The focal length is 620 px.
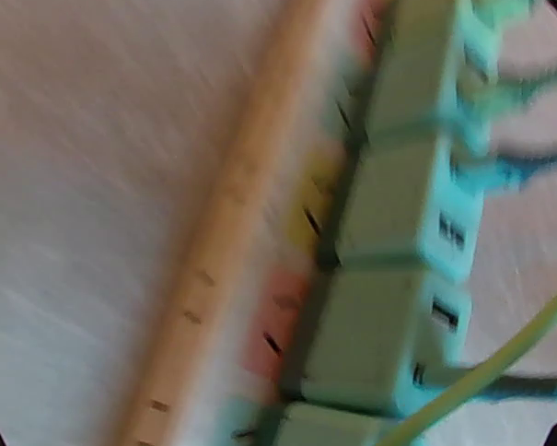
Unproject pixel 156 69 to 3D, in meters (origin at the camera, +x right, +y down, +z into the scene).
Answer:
(-0.043, -0.053, 0.209)

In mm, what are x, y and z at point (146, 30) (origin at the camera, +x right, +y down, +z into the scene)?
(-47, -67, 208)

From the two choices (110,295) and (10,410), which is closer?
(10,410)

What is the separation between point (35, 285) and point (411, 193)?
0.371ft

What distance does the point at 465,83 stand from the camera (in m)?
0.186

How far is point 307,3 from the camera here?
0.821 feet

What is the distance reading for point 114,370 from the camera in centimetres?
18.4

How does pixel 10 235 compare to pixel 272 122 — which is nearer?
pixel 10 235

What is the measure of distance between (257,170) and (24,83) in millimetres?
81

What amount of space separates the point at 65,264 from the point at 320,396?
0.085m

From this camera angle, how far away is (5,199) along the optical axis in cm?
17.2

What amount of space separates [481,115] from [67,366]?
0.150 metres

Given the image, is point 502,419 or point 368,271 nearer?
point 368,271

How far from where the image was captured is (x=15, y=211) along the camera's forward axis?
174 millimetres

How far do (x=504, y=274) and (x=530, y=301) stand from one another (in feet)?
0.097

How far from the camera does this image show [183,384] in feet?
0.559

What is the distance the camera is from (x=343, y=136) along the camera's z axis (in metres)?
0.213

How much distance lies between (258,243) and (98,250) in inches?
1.97

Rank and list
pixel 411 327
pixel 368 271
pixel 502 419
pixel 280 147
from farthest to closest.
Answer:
pixel 502 419 > pixel 280 147 > pixel 368 271 > pixel 411 327

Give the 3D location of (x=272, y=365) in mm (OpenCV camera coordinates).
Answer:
(-1, 43, 181)

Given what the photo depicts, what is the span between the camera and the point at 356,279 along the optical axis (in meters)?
0.177

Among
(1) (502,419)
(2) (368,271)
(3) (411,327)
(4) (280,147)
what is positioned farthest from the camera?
(1) (502,419)

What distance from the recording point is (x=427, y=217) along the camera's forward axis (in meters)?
0.165
